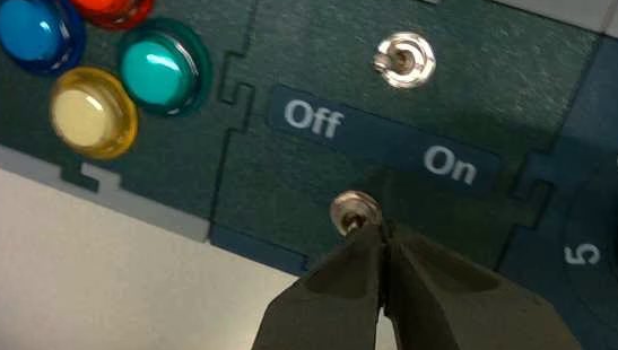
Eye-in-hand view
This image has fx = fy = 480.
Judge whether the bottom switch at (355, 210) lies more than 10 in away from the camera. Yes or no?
no
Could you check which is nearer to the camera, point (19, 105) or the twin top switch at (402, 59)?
the twin top switch at (402, 59)
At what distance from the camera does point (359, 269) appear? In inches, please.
approximately 3.9 in
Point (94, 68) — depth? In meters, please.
approximately 0.172 m
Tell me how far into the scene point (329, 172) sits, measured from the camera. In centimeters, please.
approximately 16.2 cm
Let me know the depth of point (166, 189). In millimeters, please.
approximately 182 mm
